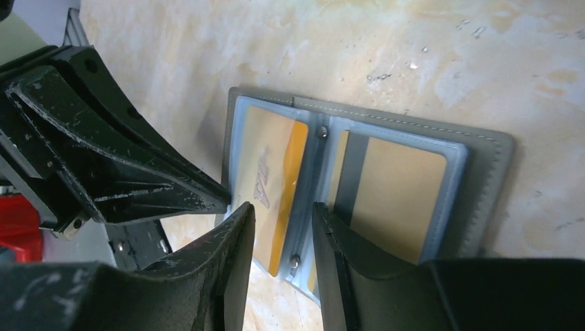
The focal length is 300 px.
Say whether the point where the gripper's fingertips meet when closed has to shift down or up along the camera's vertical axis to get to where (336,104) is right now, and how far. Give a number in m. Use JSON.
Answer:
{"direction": "up", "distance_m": 0.052}

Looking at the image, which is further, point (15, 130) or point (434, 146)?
point (15, 130)

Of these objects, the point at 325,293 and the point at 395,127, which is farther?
the point at 395,127

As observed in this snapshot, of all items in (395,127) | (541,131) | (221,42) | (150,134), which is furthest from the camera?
(221,42)

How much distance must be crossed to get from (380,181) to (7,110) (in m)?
0.173

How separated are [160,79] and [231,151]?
145 millimetres

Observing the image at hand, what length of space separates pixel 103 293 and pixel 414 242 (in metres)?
0.114

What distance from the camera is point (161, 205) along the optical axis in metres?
0.197

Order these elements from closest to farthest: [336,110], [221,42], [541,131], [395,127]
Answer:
[541,131], [395,127], [336,110], [221,42]

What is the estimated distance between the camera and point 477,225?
110 millimetres

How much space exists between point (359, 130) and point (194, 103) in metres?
0.156

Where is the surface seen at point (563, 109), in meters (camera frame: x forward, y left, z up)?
(0.093, -0.086, 0.018)

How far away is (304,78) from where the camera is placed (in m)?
0.164

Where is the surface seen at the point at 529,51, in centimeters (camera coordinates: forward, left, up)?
(9.9, -7.9, 3.9)

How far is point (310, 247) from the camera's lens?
0.532ft

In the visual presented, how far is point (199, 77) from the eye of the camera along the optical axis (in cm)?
23.7

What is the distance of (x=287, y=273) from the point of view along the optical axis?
171 mm

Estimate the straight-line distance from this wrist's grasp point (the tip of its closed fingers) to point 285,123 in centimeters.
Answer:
4.3

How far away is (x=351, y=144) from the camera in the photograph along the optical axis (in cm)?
14.0

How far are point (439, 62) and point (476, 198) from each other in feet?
0.179

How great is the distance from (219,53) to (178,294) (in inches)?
8.04

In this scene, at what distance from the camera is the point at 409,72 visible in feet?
0.413

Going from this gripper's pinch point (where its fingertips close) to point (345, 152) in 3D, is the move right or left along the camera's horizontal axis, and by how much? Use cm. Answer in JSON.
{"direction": "right", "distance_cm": 2.9}

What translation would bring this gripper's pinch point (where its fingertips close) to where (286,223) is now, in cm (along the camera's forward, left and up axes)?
(0.9, -0.1, -0.9)

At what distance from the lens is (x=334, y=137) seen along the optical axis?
0.147 m

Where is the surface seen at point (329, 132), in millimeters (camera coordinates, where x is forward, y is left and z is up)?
(150, -18, 17)

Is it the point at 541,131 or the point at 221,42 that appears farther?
the point at 221,42
